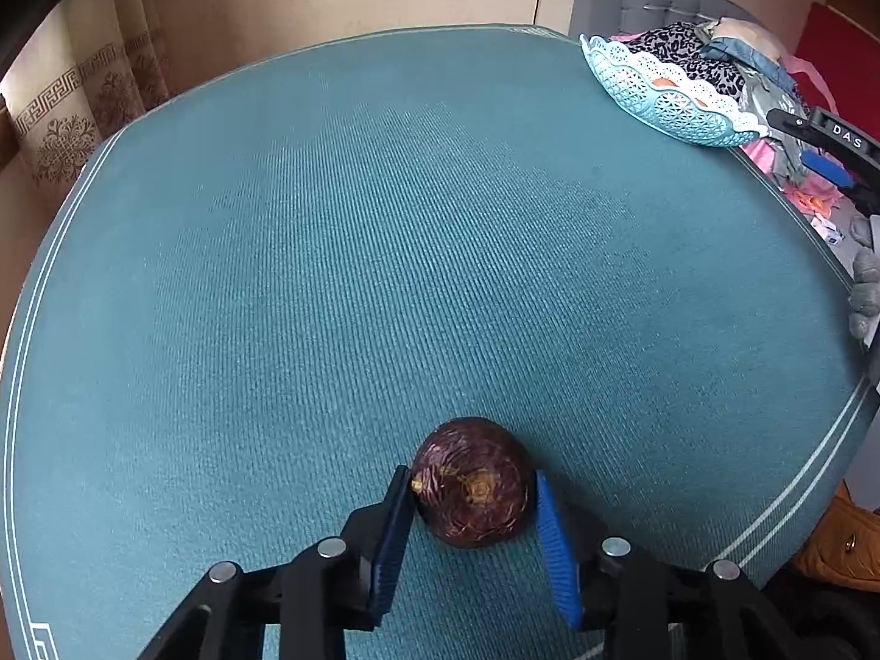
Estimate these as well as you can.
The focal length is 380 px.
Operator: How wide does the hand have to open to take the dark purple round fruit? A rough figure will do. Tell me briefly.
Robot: Probably around 4 centimetres.
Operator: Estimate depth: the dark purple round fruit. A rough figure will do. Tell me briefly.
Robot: It's about 11 centimetres away.
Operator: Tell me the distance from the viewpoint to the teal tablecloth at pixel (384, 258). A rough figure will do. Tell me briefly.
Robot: Approximately 16 centimetres.
